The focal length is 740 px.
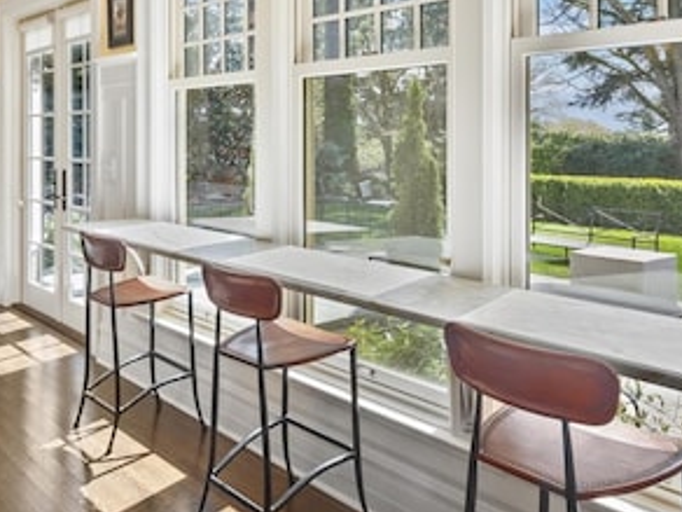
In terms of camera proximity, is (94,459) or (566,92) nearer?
(566,92)

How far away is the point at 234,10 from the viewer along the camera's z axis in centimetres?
366

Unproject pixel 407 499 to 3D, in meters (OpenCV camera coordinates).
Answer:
(0.21, 0.84, 2.75)

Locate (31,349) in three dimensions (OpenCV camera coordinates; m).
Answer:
(-2.00, 0.61, 4.61)

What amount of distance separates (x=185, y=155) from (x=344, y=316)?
4.82 ft

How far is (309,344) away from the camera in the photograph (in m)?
2.70

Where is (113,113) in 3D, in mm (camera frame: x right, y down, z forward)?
(-1402, -877, 4376)

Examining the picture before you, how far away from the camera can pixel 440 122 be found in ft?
9.26

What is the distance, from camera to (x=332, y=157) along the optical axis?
3240 millimetres

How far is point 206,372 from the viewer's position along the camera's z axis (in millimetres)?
3780

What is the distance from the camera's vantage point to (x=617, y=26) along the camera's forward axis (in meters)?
2.32

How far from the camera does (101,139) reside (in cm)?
447

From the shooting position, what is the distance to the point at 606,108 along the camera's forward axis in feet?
7.82

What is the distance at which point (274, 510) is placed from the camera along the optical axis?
245 cm

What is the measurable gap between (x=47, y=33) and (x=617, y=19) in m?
4.25

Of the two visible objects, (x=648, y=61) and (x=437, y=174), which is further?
(x=437, y=174)

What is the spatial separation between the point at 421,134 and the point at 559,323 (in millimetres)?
1096

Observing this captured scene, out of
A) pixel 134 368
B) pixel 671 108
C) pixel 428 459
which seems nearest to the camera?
pixel 671 108

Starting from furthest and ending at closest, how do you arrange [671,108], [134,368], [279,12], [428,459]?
[134,368] > [279,12] > [428,459] > [671,108]

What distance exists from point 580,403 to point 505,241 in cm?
105

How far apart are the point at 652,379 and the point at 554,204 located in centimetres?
97

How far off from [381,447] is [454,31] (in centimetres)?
151

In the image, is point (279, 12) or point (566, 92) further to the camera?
point (279, 12)
